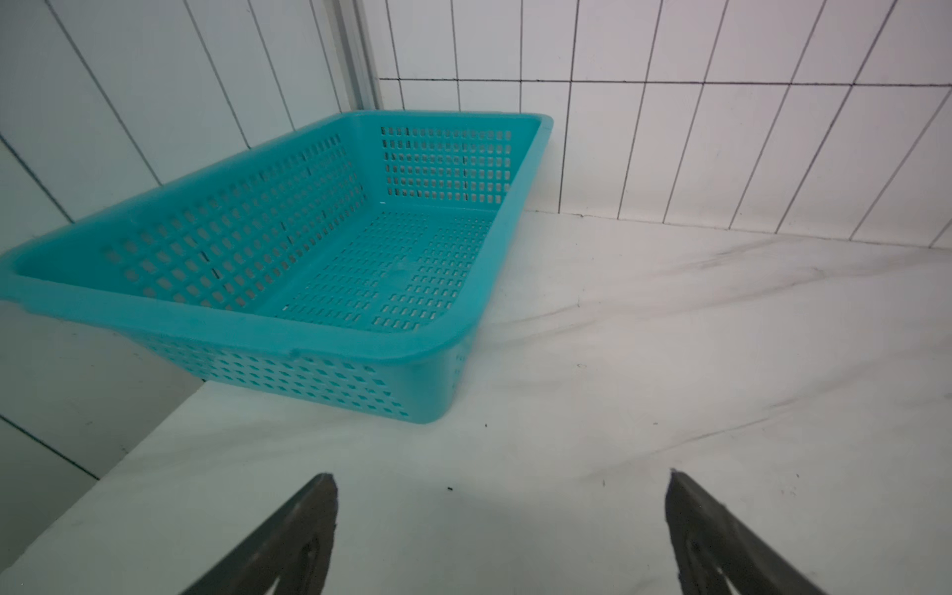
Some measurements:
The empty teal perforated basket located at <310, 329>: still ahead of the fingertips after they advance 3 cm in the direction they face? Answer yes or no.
yes
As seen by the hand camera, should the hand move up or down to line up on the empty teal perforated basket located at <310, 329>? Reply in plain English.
Go up.
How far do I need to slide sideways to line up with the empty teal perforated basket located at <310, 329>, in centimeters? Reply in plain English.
Best guess: 6.7 cm left.
